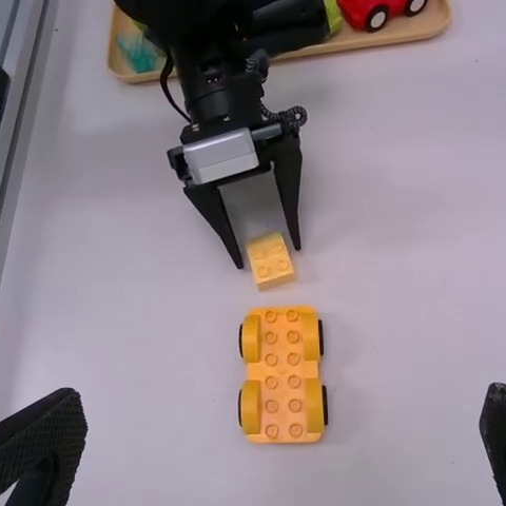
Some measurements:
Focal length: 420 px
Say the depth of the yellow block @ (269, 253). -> 33.3 cm
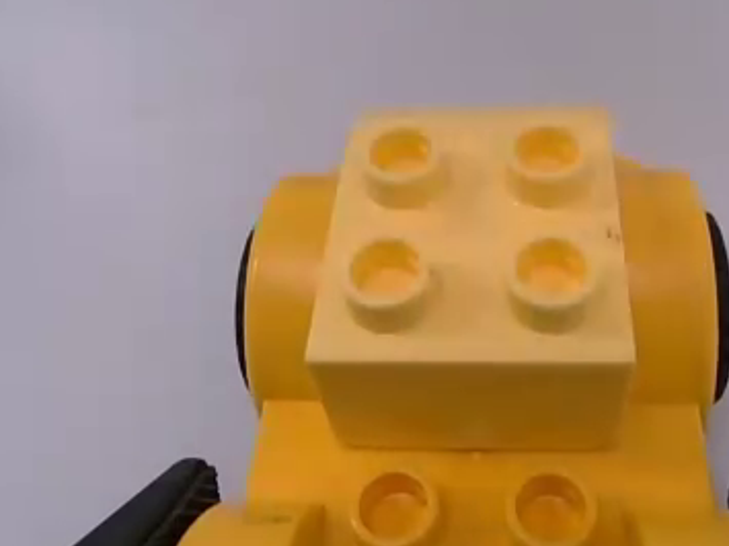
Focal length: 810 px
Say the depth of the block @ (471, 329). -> 7.5 cm
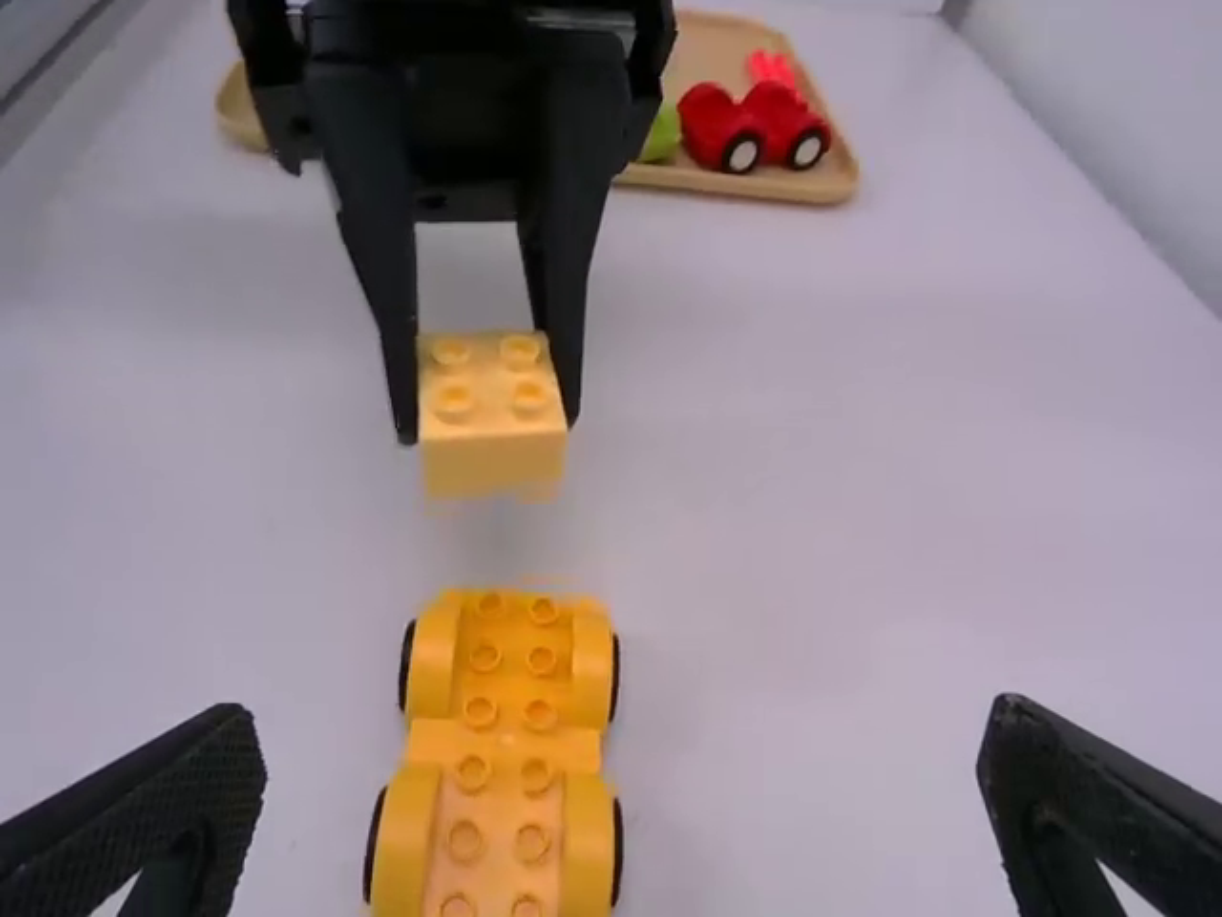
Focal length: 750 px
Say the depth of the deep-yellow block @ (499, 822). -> 18.6 cm
